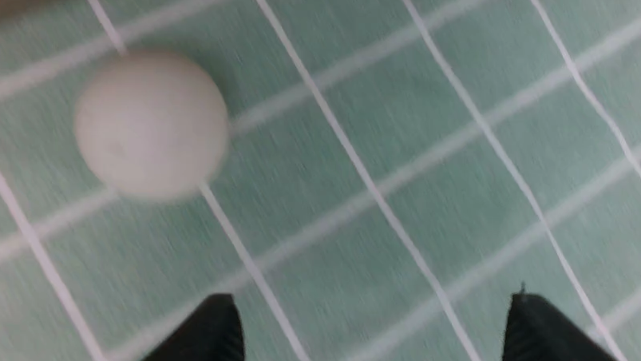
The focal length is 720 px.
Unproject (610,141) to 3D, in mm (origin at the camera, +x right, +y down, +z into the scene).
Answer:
(107, -14, 262)

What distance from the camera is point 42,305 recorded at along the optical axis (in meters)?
0.200

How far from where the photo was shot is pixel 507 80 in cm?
25.4

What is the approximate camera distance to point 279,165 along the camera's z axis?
22.5 cm

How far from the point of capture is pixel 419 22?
0.248 m

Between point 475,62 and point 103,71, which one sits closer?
point 103,71

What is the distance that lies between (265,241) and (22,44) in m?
0.089

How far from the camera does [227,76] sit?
0.225 meters

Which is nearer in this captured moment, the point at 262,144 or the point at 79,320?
the point at 79,320

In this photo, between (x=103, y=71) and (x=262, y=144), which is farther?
(x=262, y=144)

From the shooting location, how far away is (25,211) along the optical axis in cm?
20.3

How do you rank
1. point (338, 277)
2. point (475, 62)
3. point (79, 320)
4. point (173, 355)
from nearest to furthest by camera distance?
1. point (173, 355)
2. point (79, 320)
3. point (338, 277)
4. point (475, 62)

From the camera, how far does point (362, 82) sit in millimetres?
238

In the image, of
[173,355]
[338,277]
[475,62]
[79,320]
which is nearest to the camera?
[173,355]

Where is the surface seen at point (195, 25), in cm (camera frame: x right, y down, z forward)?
(-3.8, -4.8, 22.5)

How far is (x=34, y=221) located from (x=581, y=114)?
0.187 metres

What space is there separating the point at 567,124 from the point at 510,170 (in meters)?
0.031

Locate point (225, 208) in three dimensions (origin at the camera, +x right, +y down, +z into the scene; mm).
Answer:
(-28, 8, 218)

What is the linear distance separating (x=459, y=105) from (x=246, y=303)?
9.9cm

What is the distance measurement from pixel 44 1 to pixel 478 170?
0.146 m

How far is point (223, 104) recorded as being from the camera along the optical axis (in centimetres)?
21.9

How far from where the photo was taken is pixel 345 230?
0.746ft
